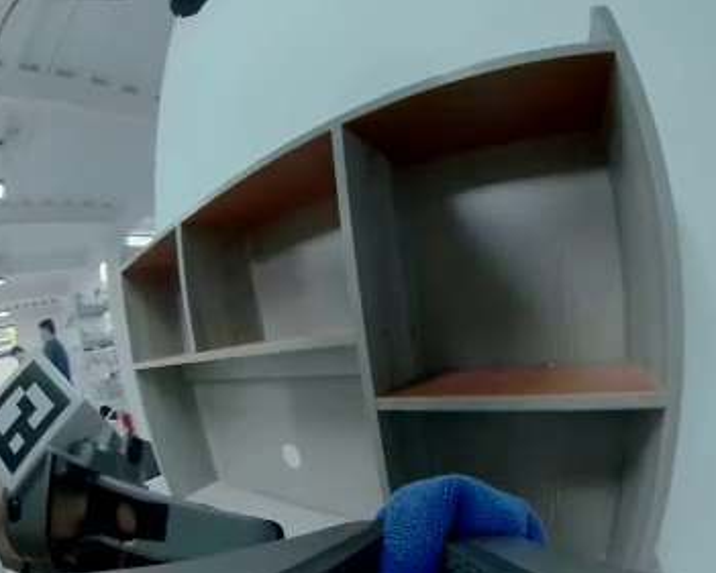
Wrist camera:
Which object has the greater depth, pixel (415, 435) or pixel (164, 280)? pixel (164, 280)
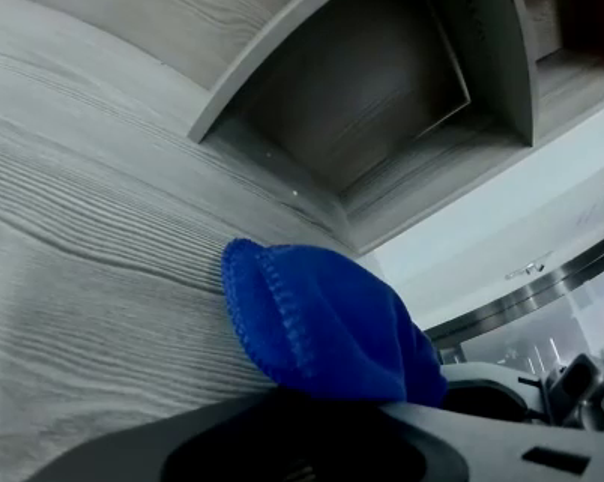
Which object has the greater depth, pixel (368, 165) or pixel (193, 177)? pixel (368, 165)
